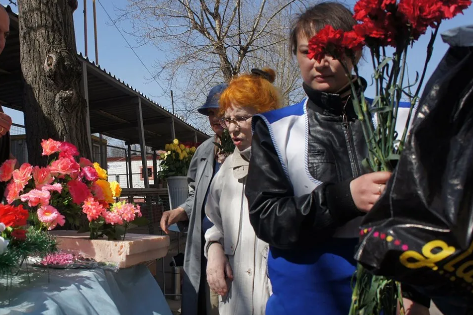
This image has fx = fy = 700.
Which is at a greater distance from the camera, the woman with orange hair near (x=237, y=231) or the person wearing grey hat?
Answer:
My answer is the person wearing grey hat.
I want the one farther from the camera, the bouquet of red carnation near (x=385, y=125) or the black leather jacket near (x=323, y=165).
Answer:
I think the black leather jacket.
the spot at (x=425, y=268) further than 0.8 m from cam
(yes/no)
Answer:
Yes
